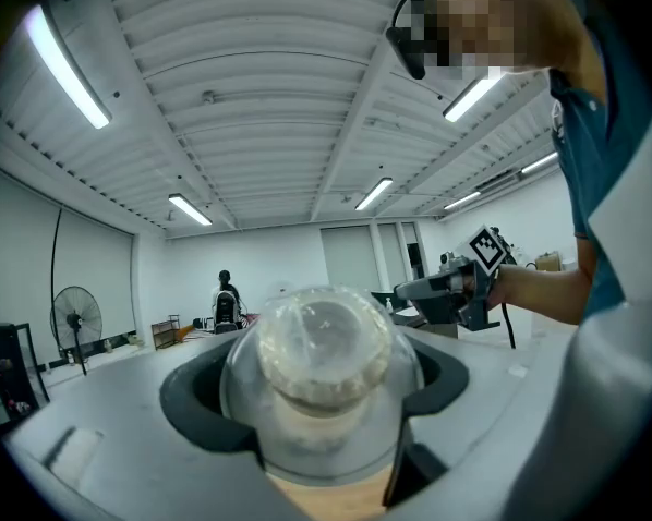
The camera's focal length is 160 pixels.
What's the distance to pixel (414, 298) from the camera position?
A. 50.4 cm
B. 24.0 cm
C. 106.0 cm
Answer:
B. 24.0 cm
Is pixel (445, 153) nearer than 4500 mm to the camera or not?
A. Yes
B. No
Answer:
A. Yes
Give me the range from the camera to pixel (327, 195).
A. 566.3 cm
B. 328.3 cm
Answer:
B. 328.3 cm
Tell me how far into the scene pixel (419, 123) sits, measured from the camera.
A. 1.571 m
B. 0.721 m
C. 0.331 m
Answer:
A. 1.571 m
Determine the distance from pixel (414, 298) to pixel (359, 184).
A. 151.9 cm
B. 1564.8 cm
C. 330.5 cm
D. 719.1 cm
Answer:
C. 330.5 cm
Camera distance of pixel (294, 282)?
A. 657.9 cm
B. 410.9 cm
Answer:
B. 410.9 cm
